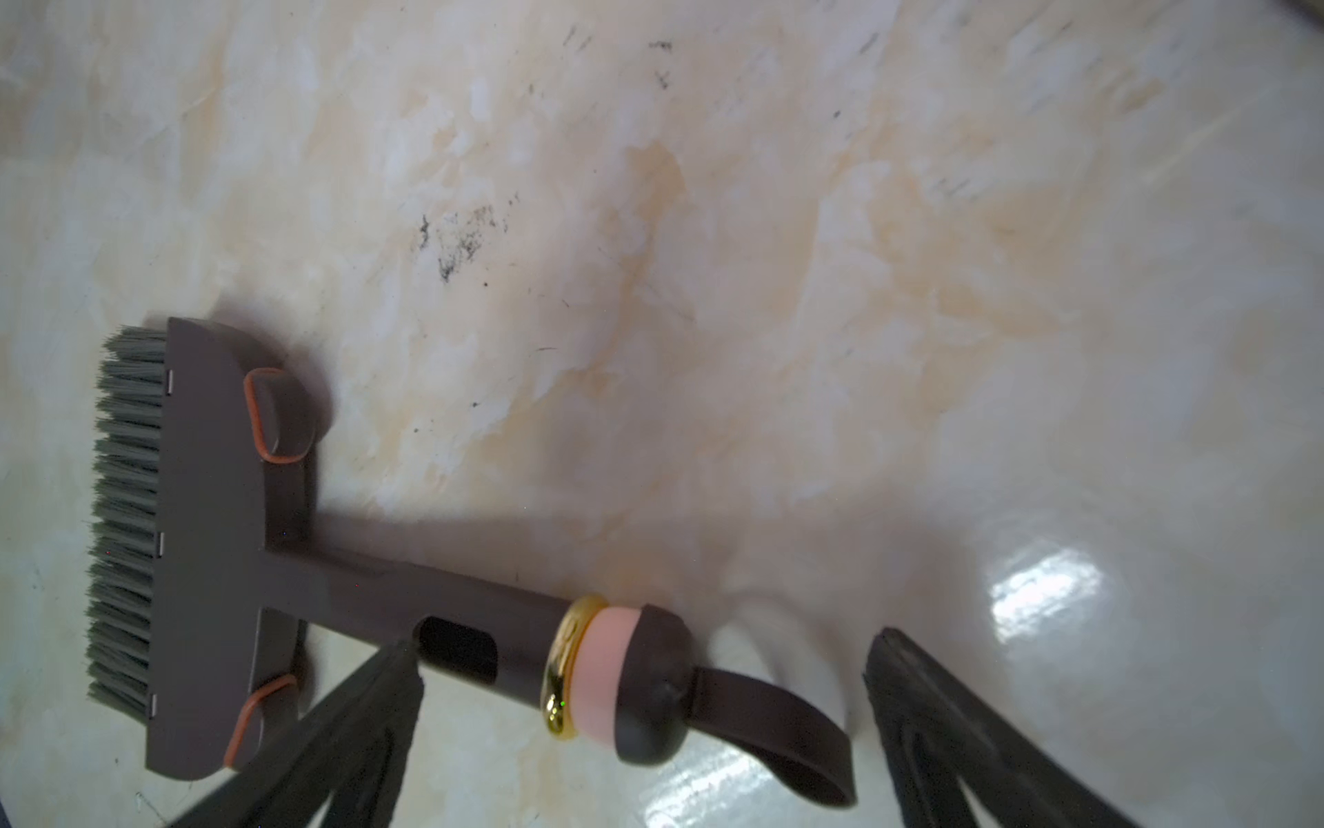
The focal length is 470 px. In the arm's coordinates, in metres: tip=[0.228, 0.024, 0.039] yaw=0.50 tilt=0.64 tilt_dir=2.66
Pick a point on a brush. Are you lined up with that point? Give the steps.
Brush: at (215, 546)
Spot straight below the gripper: (649, 643)
Error right in the image ≈ -0.157 m
Error up in the image ≈ 0.005 m
Image right, in the arm's axes = (cos(yaw), sin(yaw)) = (cos(0.50), sin(0.50)) = (0.878, 0.479)
Image up, in the arm's axes = (-sin(yaw), cos(yaw)) = (-0.479, 0.878)
Move = error right × image right + error up × image up = -0.157 × (0.878, 0.479) + 0.005 × (-0.479, 0.878) = (-0.140, -0.071) m
Goal = tip + move = (0.228, 0.024) + (-0.140, -0.071) = (0.088, -0.047) m
Length of the move = √((-0.140)² + (-0.071)²) = 0.157 m
Lined up (within 0.02 m)? 0.157 ≥ 0.02, so no
